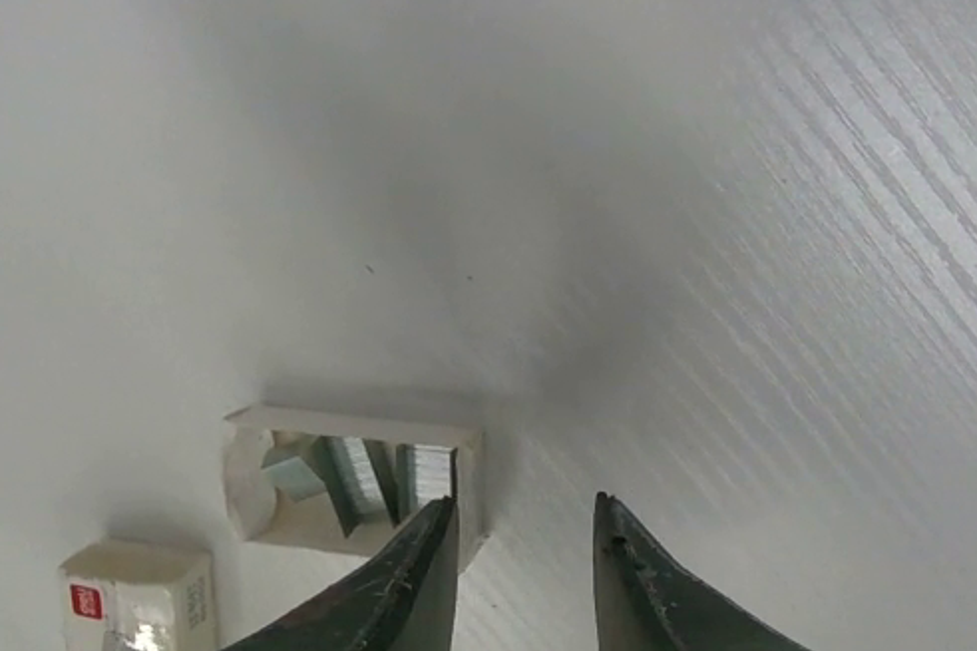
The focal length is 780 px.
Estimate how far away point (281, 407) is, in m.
0.178
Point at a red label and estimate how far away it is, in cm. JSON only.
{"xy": [88, 602], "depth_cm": 18.3}
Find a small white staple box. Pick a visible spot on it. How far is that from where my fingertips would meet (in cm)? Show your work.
Where the fingertips would meet: at (525, 514), depth ~ 14.9 cm
Small white staple box: at (136, 600), depth ~ 18.1 cm
Forward = object depth - fingertip depth = 18.1 - 14.9 = 3.2 cm
Right of the fingertips ~ -9.2 cm
Down from the fingertips ~ 2.5 cm
Straight-line distance = sqrt(forward**2 + right**2 + down**2) = sqrt(3.2**2 + (-9.2)**2 + 2.5**2) = 10.1 cm
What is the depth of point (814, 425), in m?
0.157
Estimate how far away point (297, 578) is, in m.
0.190
